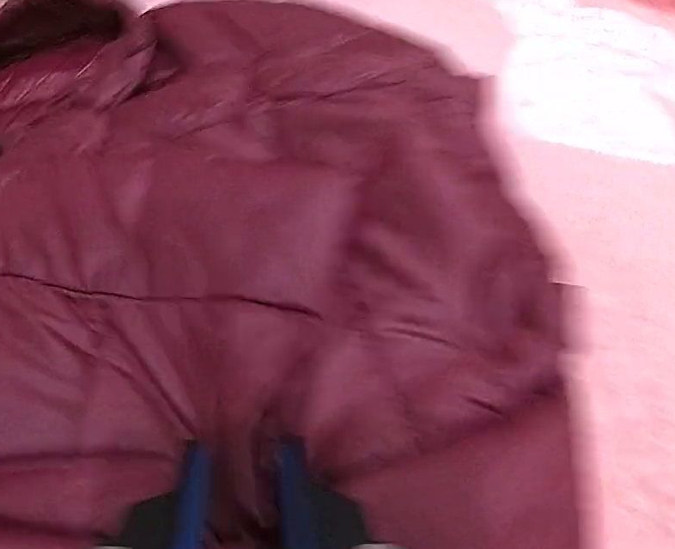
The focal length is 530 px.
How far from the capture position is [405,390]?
128mm

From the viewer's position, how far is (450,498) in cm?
11.2

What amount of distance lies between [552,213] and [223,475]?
163 mm

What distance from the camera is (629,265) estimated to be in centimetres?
18.9

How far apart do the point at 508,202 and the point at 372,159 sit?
0.046 meters

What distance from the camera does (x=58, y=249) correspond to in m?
0.148

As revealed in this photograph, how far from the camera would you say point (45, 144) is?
0.199 m

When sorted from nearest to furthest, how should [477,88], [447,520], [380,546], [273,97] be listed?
[380,546] < [447,520] < [273,97] < [477,88]

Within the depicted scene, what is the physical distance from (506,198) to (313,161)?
2.48 inches

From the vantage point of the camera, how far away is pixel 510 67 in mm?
287

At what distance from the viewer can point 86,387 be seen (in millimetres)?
124

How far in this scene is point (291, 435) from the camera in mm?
119

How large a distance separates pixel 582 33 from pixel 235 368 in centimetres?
35.5

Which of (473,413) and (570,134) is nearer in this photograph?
(473,413)

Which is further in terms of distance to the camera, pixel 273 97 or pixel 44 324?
pixel 273 97

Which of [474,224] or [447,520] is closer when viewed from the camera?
[447,520]

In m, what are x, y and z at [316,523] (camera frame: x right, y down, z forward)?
(-0.003, 0.043, 0.085)

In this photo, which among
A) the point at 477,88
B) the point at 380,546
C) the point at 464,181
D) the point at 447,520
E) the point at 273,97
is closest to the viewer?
the point at 380,546

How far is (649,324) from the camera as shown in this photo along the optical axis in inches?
6.72

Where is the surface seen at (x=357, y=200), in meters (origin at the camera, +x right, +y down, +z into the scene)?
(0.006, -0.022, 0.158)

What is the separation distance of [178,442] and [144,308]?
4.0 centimetres

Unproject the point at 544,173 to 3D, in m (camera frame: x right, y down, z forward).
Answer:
(0.093, -0.046, 0.223)

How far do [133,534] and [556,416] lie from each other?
4.13 inches
